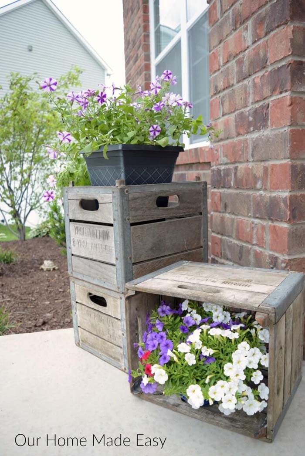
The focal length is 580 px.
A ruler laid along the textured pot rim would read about 0.3 m.
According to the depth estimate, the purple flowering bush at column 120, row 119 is 1.9 m from the camera.
